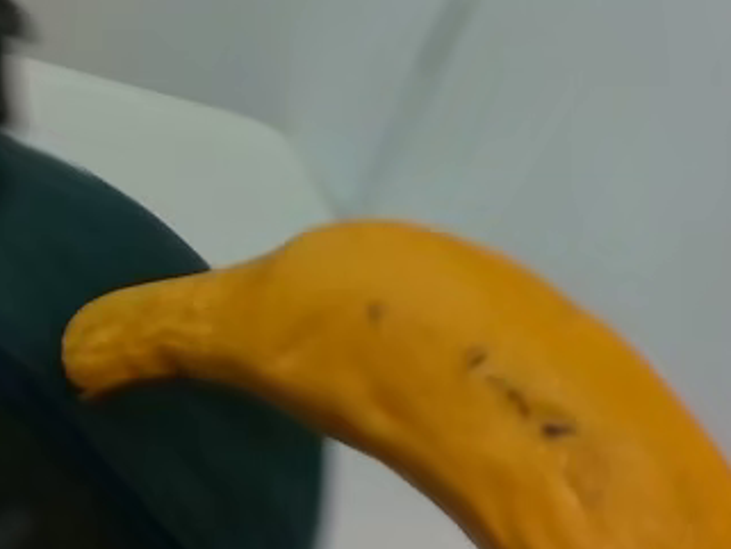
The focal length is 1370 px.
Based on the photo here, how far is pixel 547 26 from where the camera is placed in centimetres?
65.3

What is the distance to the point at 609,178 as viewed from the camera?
0.607m

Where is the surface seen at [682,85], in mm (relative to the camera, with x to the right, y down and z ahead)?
(133, -80, 577)

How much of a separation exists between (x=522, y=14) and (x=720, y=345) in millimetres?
208

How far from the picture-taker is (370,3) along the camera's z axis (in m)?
0.785

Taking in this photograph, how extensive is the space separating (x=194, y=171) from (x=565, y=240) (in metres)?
0.266

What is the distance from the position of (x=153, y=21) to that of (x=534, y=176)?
454 mm

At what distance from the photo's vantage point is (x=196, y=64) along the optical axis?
96.4 centimetres

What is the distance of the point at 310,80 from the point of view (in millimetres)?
829

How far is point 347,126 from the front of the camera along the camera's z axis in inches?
31.10

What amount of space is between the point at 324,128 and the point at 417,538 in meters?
0.297

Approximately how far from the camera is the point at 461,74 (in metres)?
0.707

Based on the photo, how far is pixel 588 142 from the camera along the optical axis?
62.1cm

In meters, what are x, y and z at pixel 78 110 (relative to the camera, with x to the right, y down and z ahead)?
(-0.167, -0.095, 0.798)

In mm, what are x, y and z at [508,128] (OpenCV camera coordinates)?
(70, -71, 669)

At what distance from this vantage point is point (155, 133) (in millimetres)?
825
